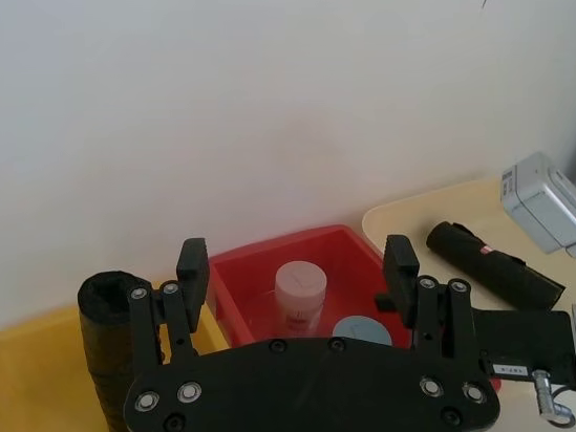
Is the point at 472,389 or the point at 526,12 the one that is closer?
the point at 472,389

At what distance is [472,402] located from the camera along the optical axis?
4.06 inches

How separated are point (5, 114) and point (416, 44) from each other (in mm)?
388

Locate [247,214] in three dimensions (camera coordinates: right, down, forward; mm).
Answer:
(-43, -2, 435)

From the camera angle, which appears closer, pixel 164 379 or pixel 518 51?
pixel 164 379

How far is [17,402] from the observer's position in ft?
1.102

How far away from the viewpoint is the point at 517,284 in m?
0.506

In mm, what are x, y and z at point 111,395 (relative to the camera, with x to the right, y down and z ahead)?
(-124, 127, 288)

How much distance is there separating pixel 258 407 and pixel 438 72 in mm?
479

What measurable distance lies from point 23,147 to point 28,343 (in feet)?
0.580

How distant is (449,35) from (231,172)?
0.964 ft

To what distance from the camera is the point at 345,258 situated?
0.510 m

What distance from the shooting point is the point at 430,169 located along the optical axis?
587 mm

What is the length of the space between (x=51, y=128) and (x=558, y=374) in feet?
1.177

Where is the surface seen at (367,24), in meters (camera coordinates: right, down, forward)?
(0.077, -0.185, 0.397)

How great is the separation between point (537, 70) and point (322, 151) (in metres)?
0.378

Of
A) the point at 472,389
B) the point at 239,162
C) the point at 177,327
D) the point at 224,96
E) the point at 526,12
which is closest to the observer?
the point at 472,389

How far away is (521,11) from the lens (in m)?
0.503

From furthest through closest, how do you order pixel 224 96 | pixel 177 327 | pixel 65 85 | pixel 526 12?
1. pixel 526 12
2. pixel 224 96
3. pixel 65 85
4. pixel 177 327

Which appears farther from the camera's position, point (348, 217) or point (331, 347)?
point (348, 217)

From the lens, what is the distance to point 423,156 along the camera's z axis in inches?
22.14

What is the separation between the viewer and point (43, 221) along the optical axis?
312mm

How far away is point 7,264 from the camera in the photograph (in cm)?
31.5
